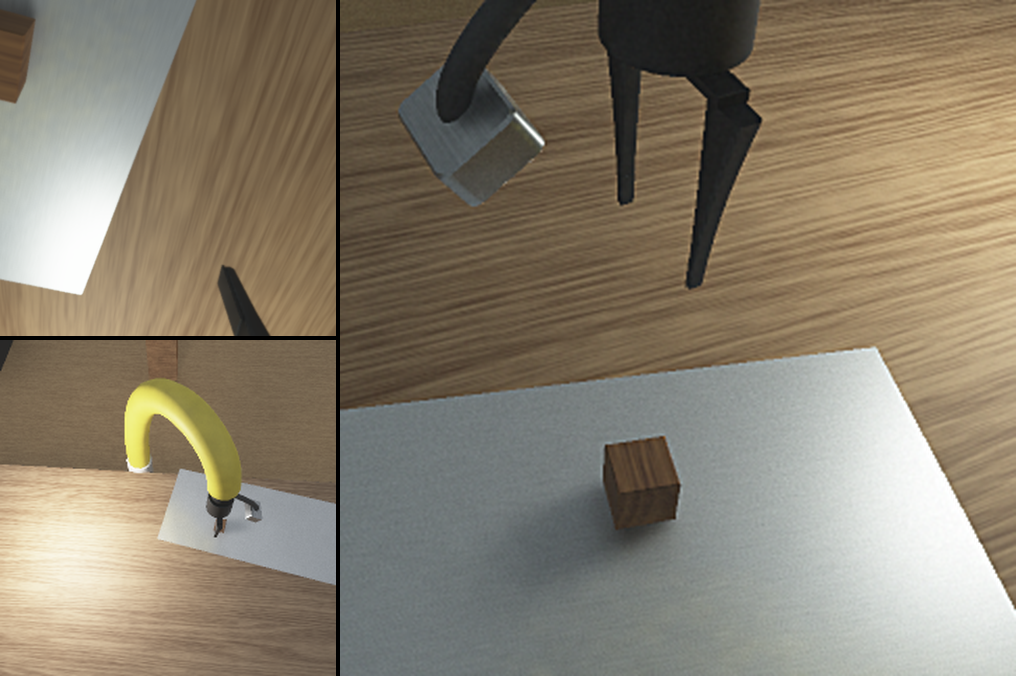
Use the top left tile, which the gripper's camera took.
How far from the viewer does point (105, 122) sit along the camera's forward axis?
0.235m

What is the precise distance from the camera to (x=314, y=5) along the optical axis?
0.220 metres

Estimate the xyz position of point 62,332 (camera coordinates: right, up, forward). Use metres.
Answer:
(-0.096, -0.151, 0.338)

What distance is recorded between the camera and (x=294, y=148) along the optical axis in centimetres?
26.5

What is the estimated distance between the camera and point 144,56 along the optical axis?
0.218 meters

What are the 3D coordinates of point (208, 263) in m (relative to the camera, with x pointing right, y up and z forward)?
(0.031, -0.075, 0.312)

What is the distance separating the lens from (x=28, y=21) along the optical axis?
7.43 inches

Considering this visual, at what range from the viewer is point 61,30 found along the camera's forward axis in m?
0.203

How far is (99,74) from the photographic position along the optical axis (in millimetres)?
219

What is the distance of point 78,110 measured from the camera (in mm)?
228

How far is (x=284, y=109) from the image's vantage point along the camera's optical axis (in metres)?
0.249
